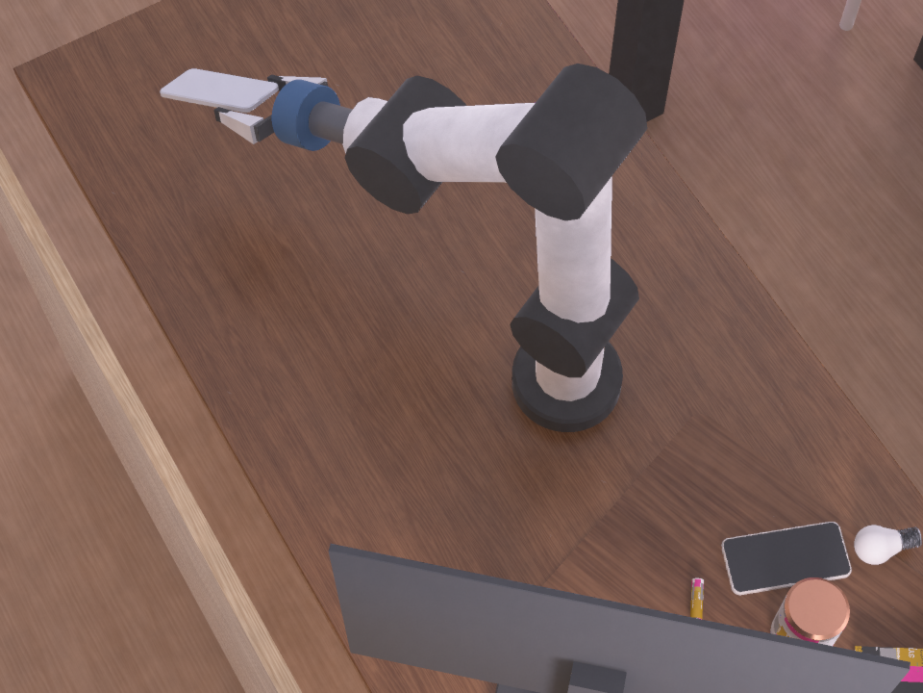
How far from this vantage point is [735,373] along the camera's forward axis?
2.202 meters

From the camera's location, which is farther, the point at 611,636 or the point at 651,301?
the point at 651,301

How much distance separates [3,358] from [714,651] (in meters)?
1.961

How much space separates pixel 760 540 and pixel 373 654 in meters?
0.514

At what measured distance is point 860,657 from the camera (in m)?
1.558

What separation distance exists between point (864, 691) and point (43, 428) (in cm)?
192.1

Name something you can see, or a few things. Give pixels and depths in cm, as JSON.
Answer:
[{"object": "bulb", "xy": [885, 543], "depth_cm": 204.9}]

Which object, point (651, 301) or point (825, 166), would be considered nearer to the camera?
point (651, 301)

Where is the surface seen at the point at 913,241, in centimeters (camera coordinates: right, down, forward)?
(87.9, -20.5, 332.9)

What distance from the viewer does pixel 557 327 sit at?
1951 mm

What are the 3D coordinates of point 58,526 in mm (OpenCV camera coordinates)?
(-724, 322, 3075)

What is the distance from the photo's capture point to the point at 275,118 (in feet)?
6.652

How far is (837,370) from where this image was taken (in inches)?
126.22

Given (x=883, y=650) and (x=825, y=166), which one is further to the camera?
(x=825, y=166)

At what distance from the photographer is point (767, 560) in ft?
6.822

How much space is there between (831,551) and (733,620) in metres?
0.150

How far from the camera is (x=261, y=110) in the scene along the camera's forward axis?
7.826 ft

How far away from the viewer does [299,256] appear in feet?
7.485
